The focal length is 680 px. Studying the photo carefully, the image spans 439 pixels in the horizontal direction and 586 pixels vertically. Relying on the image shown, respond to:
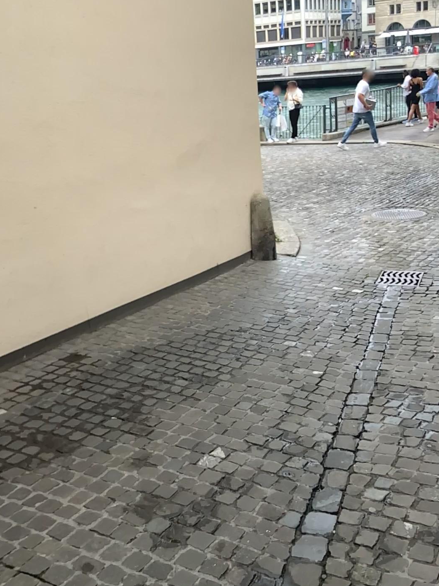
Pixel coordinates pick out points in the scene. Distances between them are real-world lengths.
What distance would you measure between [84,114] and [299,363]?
2.30m

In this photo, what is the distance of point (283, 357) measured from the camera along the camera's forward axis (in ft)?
14.5

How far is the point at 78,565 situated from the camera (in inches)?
96.6

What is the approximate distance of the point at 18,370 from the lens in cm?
432

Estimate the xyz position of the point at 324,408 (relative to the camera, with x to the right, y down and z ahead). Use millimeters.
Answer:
(570, 624, 3703)

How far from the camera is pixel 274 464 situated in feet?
10.3

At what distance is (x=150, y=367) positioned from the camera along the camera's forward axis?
14.3 feet

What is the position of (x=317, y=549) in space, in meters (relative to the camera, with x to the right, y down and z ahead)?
(0.36, 0.94, 2.52)

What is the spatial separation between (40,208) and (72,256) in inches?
18.0

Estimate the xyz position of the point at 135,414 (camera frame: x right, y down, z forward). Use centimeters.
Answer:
(-46, 66, 369)

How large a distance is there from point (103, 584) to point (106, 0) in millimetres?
3964

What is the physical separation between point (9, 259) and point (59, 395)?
101cm

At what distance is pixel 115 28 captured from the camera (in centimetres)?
489

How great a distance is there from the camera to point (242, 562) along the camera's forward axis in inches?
96.9

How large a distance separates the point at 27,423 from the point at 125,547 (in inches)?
49.1

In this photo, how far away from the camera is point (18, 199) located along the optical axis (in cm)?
437

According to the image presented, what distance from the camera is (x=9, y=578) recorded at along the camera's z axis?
7.88 feet
